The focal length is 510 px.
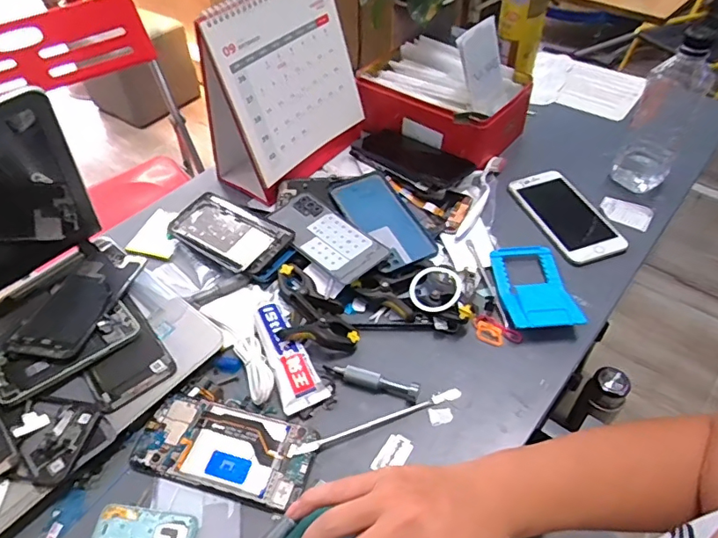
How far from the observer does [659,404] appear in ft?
3.996

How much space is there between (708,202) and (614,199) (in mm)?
1312

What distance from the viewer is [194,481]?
1.419 feet

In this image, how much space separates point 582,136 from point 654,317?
83.7 centimetres

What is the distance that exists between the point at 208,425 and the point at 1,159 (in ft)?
1.374

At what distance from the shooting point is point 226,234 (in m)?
0.617

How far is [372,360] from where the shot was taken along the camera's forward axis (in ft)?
1.693

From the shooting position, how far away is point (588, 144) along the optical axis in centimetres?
75.8

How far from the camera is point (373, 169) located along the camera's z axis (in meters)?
0.685

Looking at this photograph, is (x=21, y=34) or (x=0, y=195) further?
(x=21, y=34)

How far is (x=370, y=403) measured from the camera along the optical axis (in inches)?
19.11

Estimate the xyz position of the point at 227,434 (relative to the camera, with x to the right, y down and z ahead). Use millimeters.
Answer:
(-117, 148, 454)

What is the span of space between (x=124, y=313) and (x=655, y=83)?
63.0 centimetres

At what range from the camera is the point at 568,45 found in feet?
7.407

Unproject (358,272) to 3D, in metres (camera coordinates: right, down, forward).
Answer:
(0.000, 0.003, 0.555)

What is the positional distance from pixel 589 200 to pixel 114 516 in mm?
613

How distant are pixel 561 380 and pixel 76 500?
446 millimetres

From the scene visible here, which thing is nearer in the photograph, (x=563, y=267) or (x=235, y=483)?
(x=235, y=483)

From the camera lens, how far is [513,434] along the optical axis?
46.0 centimetres

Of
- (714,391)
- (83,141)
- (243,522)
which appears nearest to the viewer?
(243,522)

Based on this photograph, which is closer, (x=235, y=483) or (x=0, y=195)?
(x=235, y=483)

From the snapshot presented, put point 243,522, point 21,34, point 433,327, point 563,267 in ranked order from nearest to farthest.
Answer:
point 243,522 < point 433,327 < point 563,267 < point 21,34

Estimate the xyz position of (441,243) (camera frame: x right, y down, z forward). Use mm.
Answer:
(98, -31, 606)
